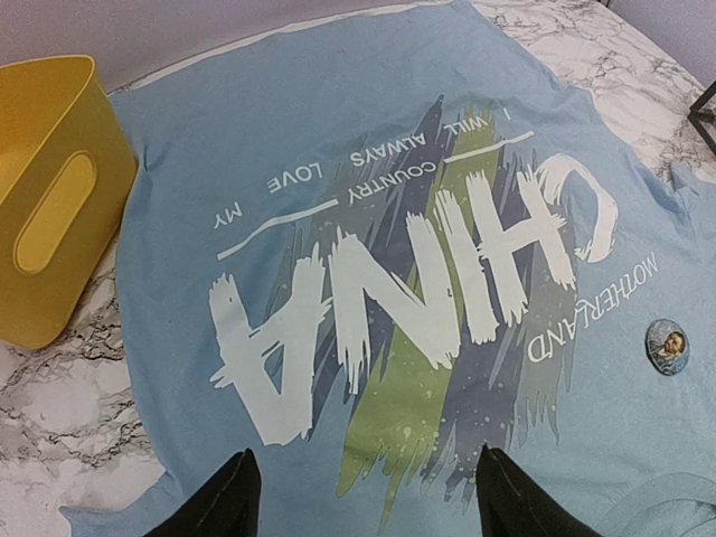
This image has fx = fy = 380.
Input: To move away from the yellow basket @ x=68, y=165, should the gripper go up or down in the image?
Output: down
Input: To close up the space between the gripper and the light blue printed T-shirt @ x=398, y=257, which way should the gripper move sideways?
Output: right
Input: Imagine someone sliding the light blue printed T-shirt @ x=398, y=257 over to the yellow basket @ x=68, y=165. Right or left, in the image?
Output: left
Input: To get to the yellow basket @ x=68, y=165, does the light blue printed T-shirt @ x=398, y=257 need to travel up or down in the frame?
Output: up
